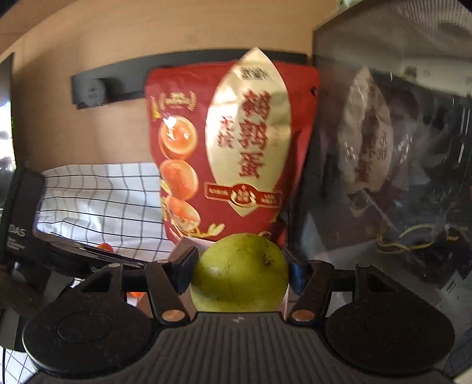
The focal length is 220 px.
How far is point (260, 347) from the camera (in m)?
0.046
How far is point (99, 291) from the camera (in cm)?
6.6
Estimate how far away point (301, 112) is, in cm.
27.9
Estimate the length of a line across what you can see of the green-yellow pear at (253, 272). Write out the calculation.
Actual span ≈ 4.9 cm
Opposite edges: (193, 272), (288, 272)
Apparent span = 288 - 193 = 95 px
